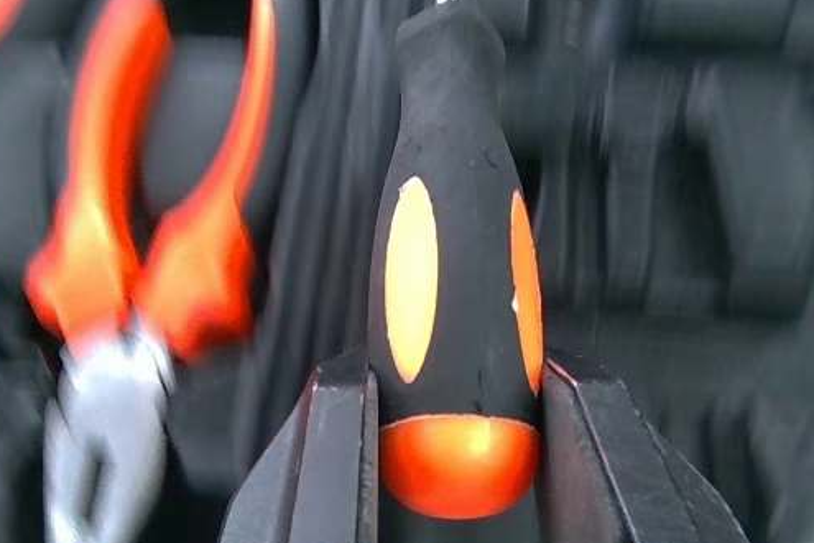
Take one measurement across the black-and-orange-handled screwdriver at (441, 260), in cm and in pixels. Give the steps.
Physical span ≈ 2.4 cm
Edges: (372, 260), (536, 260)
Apparent span = 536 - 372 = 164 px
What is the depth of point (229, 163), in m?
0.132
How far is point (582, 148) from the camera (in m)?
0.135
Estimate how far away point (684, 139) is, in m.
0.136
